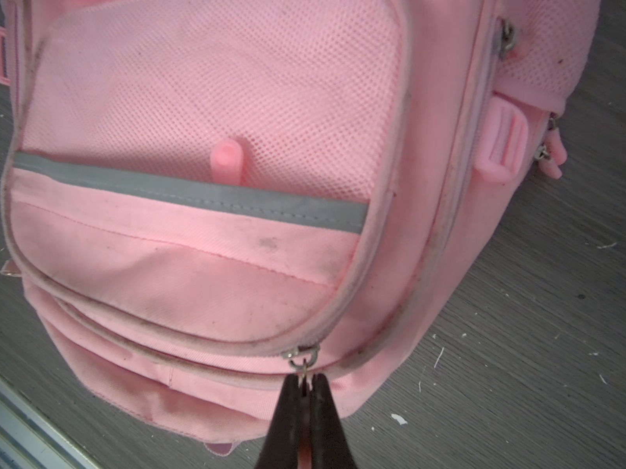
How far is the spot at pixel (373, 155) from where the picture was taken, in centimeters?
Roughly 8 cm from the viewpoint.
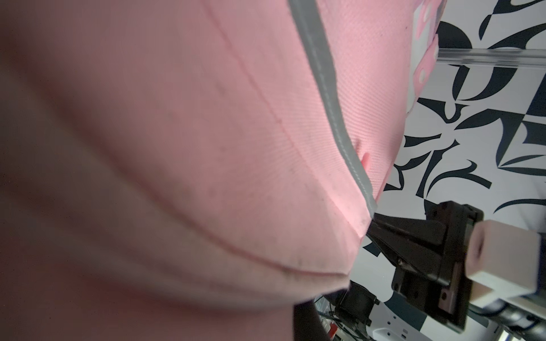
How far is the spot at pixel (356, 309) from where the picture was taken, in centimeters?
Roughly 45 cm from the viewpoint.
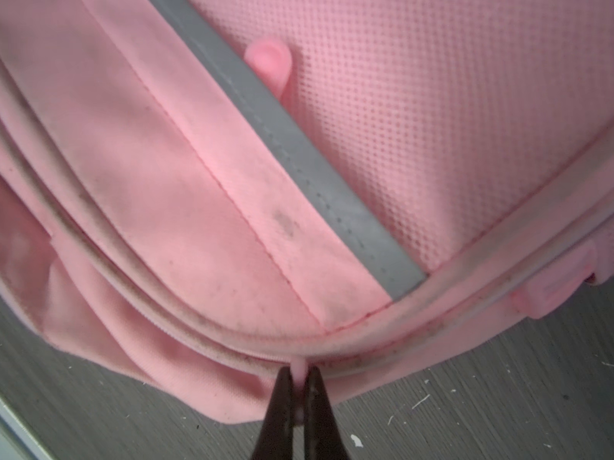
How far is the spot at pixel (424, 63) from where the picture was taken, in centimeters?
Roughly 7 cm from the viewpoint.
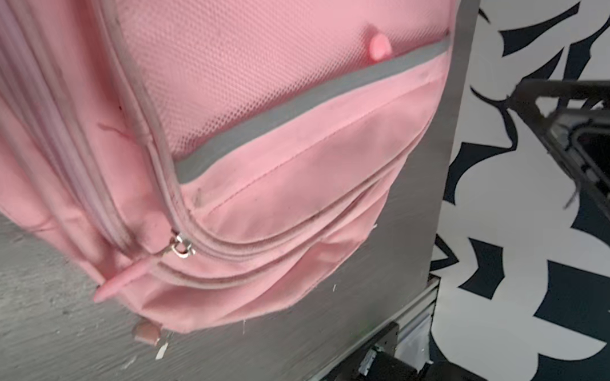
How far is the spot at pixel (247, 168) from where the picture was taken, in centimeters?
Roughly 17 cm from the viewpoint.
